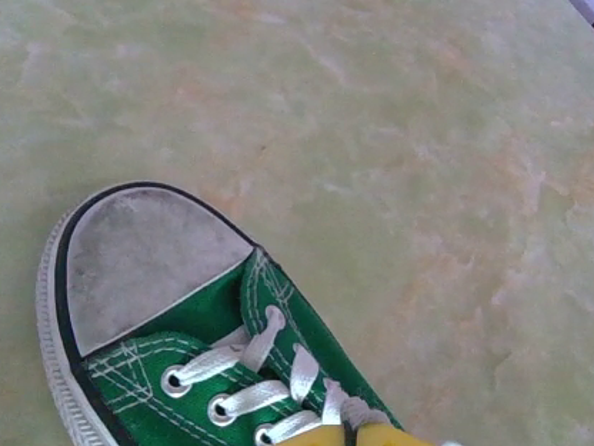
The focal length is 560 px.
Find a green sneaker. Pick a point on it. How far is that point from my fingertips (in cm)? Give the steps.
Where the fingertips would meet: at (350, 421), depth ~ 9.5 cm
Green sneaker: at (190, 359), depth ~ 17.6 cm
Forward = object depth - fingertip depth = 17.6 - 9.5 = 8.1 cm
Right of the fingertips ~ -4.9 cm
Down from the fingertips ~ 0.6 cm
Distance = sqrt(forward**2 + right**2 + down**2) = sqrt(8.1**2 + (-4.9)**2 + 0.6**2) = 9.5 cm
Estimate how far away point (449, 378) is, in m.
0.27
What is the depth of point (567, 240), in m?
0.37
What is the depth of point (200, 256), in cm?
19.3
